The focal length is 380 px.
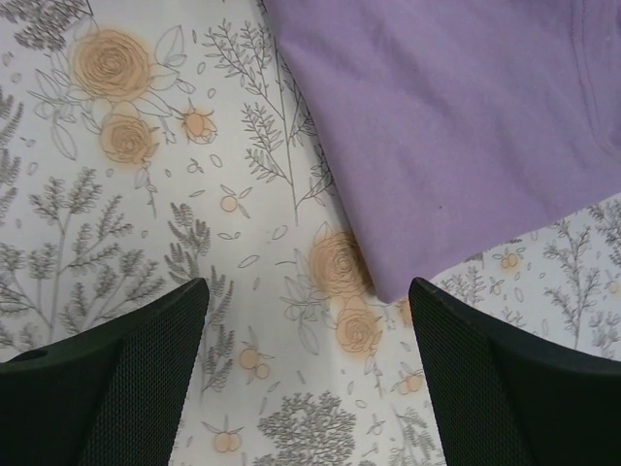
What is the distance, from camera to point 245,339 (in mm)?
217

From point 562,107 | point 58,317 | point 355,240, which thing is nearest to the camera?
point 58,317

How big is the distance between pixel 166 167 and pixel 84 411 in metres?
0.162

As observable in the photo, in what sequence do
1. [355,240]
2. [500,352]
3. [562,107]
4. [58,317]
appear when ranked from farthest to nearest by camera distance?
[562,107]
[355,240]
[58,317]
[500,352]

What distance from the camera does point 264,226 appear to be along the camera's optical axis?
0.222 metres

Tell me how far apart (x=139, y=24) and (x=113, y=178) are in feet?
0.288

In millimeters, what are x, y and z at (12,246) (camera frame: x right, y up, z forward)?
(-151, -4, 191)

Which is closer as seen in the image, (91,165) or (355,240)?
(91,165)

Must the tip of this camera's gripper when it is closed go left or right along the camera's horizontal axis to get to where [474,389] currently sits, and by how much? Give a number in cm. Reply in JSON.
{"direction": "right", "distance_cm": 4.0}

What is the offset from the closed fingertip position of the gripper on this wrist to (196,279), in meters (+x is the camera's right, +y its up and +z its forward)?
(-0.044, 0.002, 0.003)

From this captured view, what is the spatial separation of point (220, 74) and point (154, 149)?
59 millimetres

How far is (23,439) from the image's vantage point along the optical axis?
58 mm

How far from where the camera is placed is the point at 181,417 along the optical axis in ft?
0.677

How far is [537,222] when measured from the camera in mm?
252

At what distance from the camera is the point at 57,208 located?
7.73 inches

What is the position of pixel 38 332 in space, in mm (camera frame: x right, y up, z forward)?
(-139, -48, 192)

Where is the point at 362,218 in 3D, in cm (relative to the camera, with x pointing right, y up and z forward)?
(3.0, 1.1, 22.3)

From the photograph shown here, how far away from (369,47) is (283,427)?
0.226 meters

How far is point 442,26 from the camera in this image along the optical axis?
239 mm

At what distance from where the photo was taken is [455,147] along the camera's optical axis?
24.1 centimetres

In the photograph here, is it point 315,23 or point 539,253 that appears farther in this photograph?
point 539,253

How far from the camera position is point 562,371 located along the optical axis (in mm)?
60

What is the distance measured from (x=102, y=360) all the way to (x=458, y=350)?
83 millimetres

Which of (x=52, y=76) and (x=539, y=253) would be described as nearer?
(x=52, y=76)

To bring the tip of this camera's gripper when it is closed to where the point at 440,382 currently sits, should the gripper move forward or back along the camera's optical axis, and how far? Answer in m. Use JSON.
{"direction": "back", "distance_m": 0.036}

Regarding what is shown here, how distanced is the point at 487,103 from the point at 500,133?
21 millimetres

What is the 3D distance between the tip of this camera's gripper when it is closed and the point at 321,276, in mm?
80
